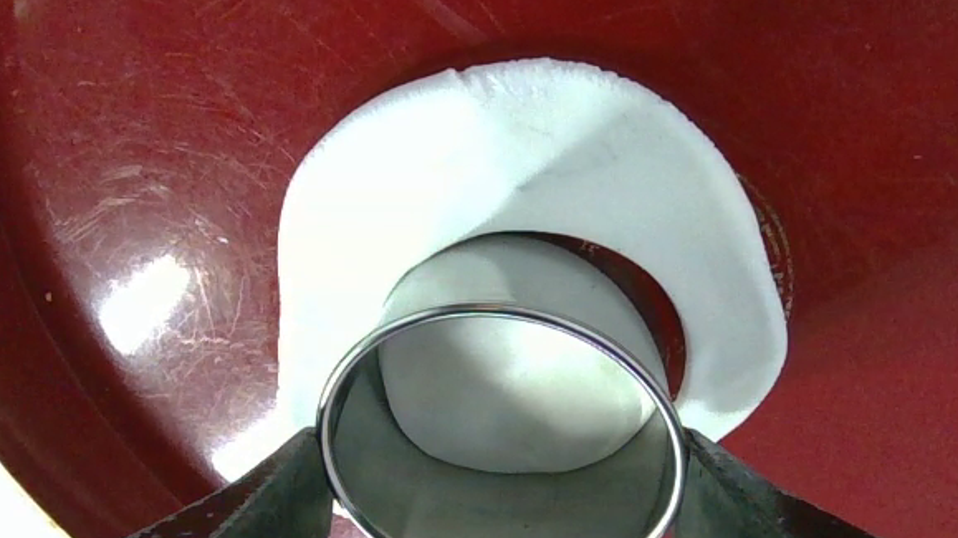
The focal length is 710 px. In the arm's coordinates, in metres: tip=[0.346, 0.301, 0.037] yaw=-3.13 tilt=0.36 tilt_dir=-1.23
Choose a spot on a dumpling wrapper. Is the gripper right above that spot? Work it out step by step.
Dumpling wrapper: at (513, 394)
Where the gripper would land: (512, 413)
Gap right in the image: about 0.000 m
Gap up in the image: about 0.005 m
Image right, in the arm's axes = (cos(yaw), sin(yaw)) = (cos(-3.13), sin(-3.13)) = (-1.000, -0.012)
Image up, in the arm's axes = (-sin(yaw), cos(yaw)) = (0.012, -1.000)
Move = gap right * image right + gap up * image up = 0.000 * (-1.000, -0.012) + 0.005 * (0.012, -1.000) = (0.000, -0.005) m
Goal = tip + move = (0.346, 0.301) + (0.000, -0.005) = (0.346, 0.296) m
Distance to move = sqrt(0.000^2 + (-0.005)^2) = 0.005 m
Lined up (within 0.02 m)? 0.005 < 0.02, so yes
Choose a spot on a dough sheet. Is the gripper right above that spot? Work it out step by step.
Dough sheet: at (530, 151)
Where the gripper would land: (512, 413)
Gap right in the image: about 0.003 m
Gap up in the image: about 0.056 m
Image right, in the arm's axes = (cos(yaw), sin(yaw)) = (cos(-3.13), sin(-3.13)) = (-1.000, -0.012)
Image up, in the arm's axes = (-sin(yaw), cos(yaw)) = (0.012, -1.000)
Move = gap right * image right + gap up * image up = 0.003 * (-1.000, -0.012) + 0.056 * (0.012, -1.000) = (-0.002, -0.056) m
Goal = tip + move = (0.346, 0.301) + (-0.002, -0.056) = (0.344, 0.245) m
Distance to move = sqrt((-0.002)^2 + (-0.056)^2) = 0.056 m
Lined up (within 0.02 m)? 0.056 >= 0.02, so no
